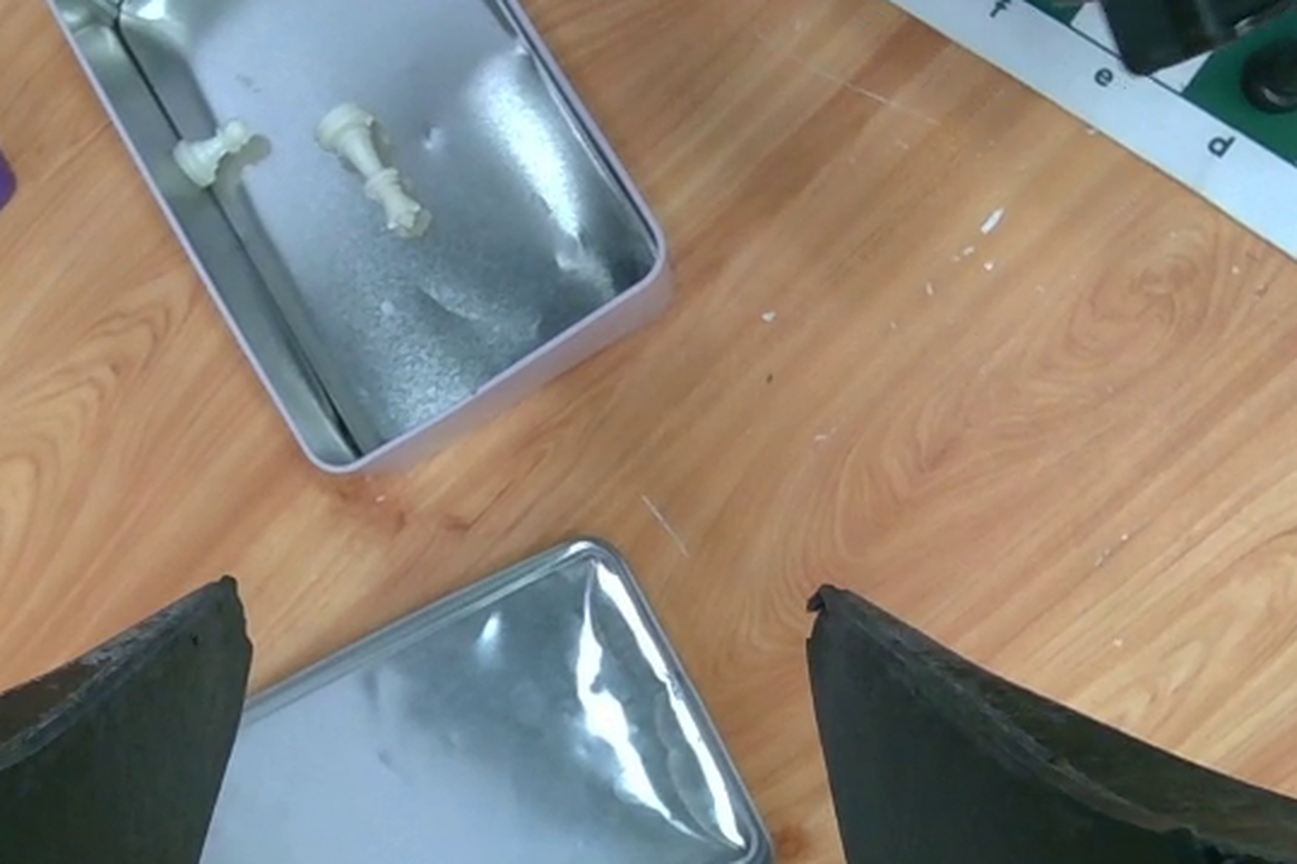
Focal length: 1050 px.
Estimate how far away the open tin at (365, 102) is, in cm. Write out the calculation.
Actual size ≈ 12.9 cm
Edges: (169, 221), (522, 9)
Apparent size = sqrt((522 - 169)^2 + (221 - 9)^2) = 412 px
Depth = focal length * actual size / apparent size = 1050 * 12.9 / 412 = 32.9 cm
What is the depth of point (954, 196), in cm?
30.9
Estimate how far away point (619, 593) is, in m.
0.322
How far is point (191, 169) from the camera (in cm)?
33.1
